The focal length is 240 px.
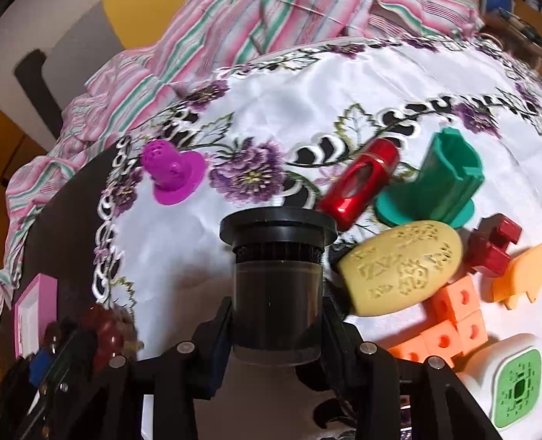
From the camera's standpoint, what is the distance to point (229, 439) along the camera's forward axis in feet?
0.304

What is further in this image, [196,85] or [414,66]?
[196,85]

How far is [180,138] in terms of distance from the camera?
0.727ft

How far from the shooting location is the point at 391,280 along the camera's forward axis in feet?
0.314

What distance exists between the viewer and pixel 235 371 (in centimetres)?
11.4

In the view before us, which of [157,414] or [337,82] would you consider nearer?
[157,414]

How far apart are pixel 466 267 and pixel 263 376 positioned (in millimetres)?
138

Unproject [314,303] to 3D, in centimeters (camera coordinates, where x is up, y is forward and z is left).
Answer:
(-3.5, 9.3, -1.8)

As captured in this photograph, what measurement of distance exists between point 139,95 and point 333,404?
58.1cm

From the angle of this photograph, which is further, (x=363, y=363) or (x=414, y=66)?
(x=414, y=66)

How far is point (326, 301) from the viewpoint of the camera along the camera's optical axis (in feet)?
0.340

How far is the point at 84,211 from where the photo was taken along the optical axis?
24.2 cm

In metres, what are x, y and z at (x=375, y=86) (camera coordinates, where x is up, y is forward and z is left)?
(0.139, 0.196, -0.104)

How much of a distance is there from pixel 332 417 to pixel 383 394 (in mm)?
67

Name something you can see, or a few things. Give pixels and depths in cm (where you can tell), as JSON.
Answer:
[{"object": "green flanged holder", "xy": [442, 181], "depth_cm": 9.1}, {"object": "flanged cap", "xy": [277, 280], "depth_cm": 9.0}, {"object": "yellow carved egg", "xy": [400, 268], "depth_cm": 9.6}, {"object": "orange pig", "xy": [526, 276]}, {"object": "red metallic tube", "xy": [358, 181], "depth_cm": 13.0}, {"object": "dark red block", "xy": [493, 249]}]

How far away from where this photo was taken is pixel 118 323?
4.84 inches

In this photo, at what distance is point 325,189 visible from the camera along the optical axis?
0.512 feet

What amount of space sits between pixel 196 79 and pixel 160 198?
36.1 centimetres
